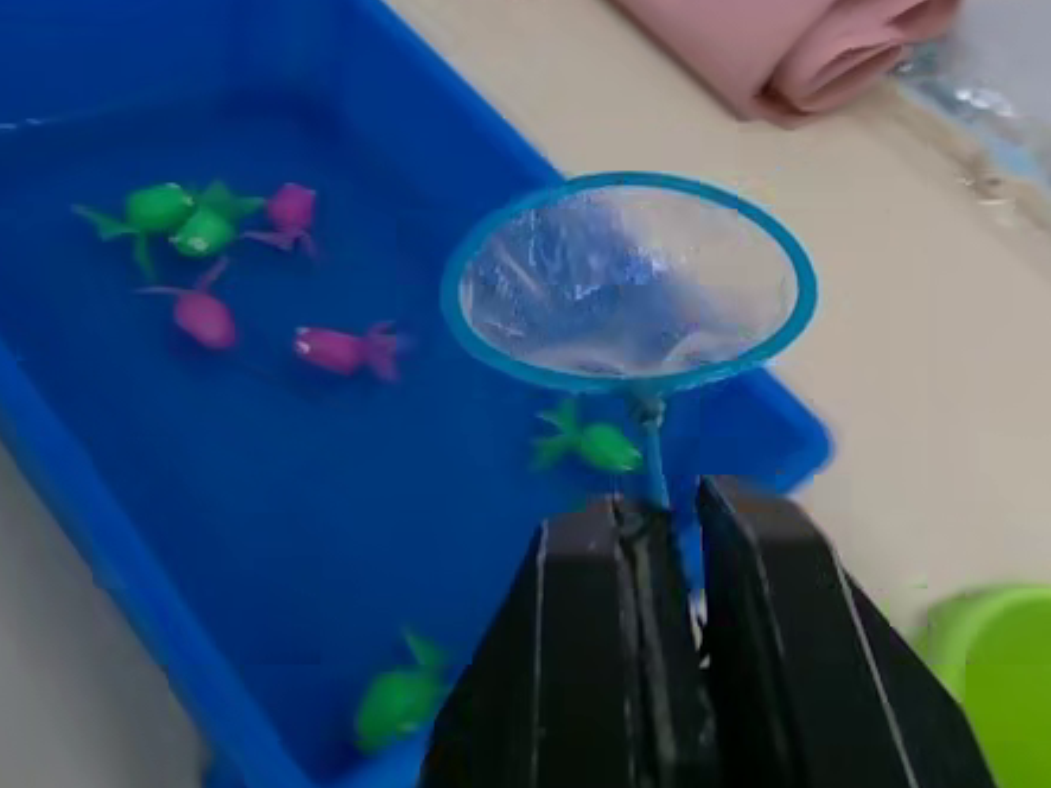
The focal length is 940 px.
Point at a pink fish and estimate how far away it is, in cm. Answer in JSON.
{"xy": [330, 350], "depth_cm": 32.7}
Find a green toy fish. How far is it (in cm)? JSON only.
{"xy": [209, 226], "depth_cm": 33.6}
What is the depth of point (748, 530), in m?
0.076
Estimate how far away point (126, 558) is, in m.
0.212
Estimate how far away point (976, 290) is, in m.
0.518
